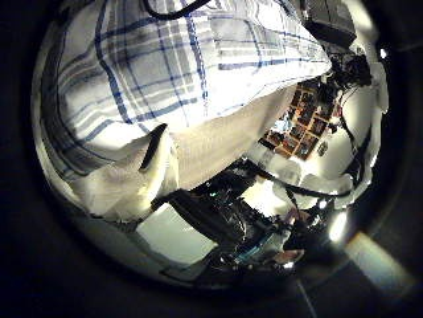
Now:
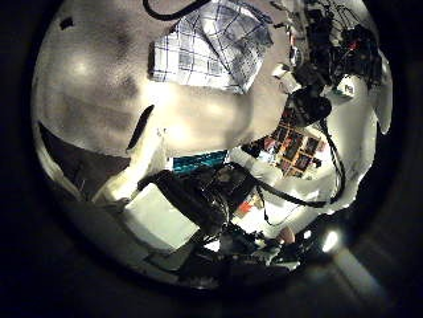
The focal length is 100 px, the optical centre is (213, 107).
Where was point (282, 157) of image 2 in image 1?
[296, 121]
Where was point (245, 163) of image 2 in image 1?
[259, 161]
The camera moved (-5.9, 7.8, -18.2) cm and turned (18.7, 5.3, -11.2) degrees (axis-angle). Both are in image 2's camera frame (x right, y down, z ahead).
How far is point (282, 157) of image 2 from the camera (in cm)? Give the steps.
In image 1: (296, 121)
Lens distortion: too large to triangulate
Depth ≈ 180.5 cm
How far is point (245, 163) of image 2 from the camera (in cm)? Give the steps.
In image 1: (259, 161)
Lens distortion: too large to triangulate
Depth ≈ 47.0 cm
